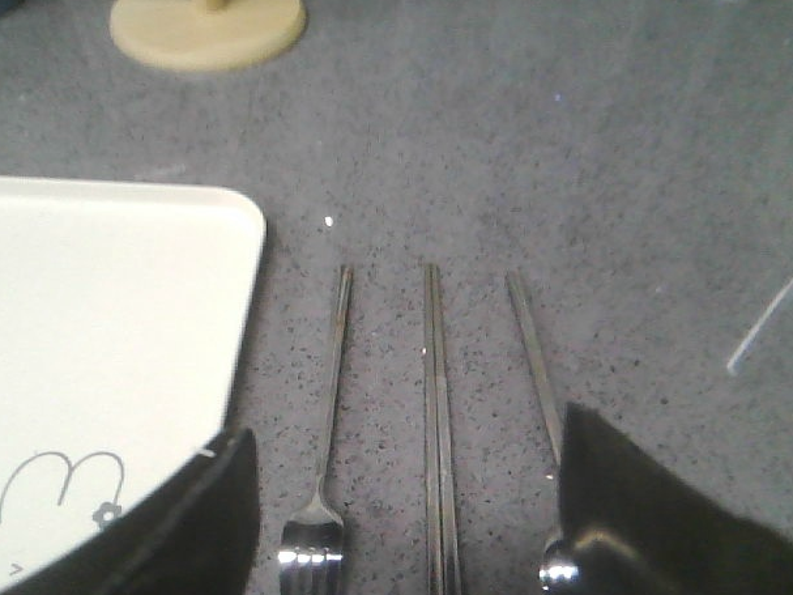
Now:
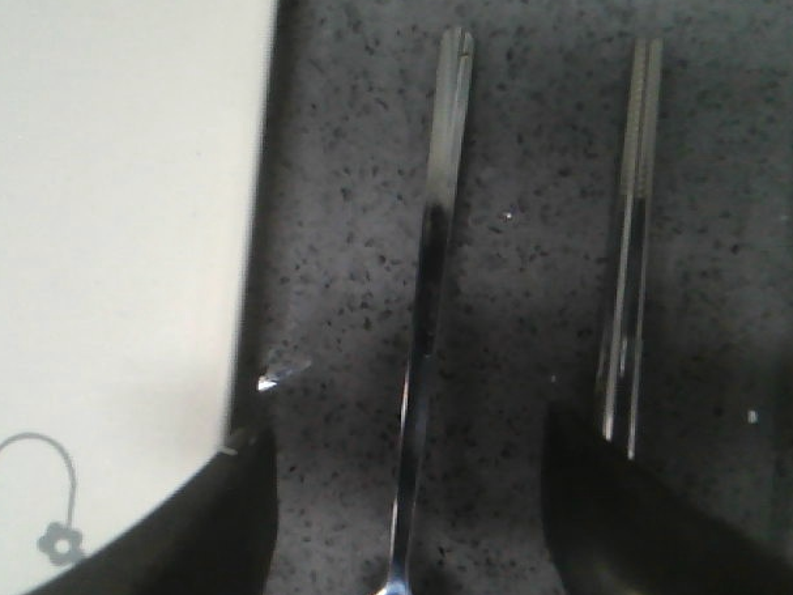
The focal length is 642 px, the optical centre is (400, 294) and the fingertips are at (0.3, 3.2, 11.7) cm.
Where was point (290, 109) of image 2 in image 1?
[264, 298]
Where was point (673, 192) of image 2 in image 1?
[452, 320]
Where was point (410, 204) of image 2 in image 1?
[323, 332]
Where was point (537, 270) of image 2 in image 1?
[390, 356]
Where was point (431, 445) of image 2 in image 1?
[338, 444]
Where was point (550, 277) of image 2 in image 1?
[397, 359]
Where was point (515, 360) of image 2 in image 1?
[382, 398]
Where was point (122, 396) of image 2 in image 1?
[160, 429]
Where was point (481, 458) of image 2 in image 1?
[367, 449]
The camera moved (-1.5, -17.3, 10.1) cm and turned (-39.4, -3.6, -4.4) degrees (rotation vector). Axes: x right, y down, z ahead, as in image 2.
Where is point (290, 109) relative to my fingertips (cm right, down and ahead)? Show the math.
In image 1: (264, 298)
Lens distortion: small
With the camera's turn undone = (264, 298) rotated by (39.4, 3.6, 4.4) degrees = (295, -236)
Parallax in y = -236 - 109 = -345 px
Pixels from centre = -236 - 294 = -530 px
Depth = (focal length × move down - pixels from centre × move ahead) / parallax = (642 × (-17.3) - (-530) × 10.1) / (-345) = (-11106.6 - (-5353)) / (-345) = -5753.6 / (-345) = 16.7 cm
Right of the camera = (x - centre x) × depth / focal length = (290 - 400) × 16.7 / 642 = -2.9 cm
Down from the camera = (y - centre y) × depth / focal length = (109 - 294) × 16.7 / 642 = -4.8 cm
Offset = (right, down, depth) - fingertips = (-2.9, -4.8, 16.7) - (0.3, 3.2, 11.7) = (-3.2, -8.0, 5.0) cm
Would the fingertips close on that exact spot? no
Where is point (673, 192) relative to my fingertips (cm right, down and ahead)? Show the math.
In image 1: (452, 320)
Lens distortion: small
With the camera's turn undone = (452, 320) rotated by (39.4, 3.6, 4.4) degrees = (531, -185)
Parallax in y = -185 - 192 = -377 px
Pixels from centre = -185 - 294 = -479 px
Depth = (focal length × move down - pixels from centre × move ahead) / parallax = (642 × (-17.3) - (-479) × 10.1) / (-377) = (-11106.6 - (-4837.9)) / (-377) = -6268.7 / (-377) = 16.6 cm
Right of the camera = (x - centre x) × depth / focal length = (673 - 400) × 16.6 / 642 = 7.1 cm
Down from the camera = (y - centre y) × depth / focal length = (192 - 294) × 16.6 / 642 = -2.6 cm
Offset = (right, down, depth) - fingertips = (7.1, -2.6, 16.6) - (0.3, 3.2, 11.7) = (6.8, -5.8, 4.9) cm
Would the fingertips close on that exact spot? no
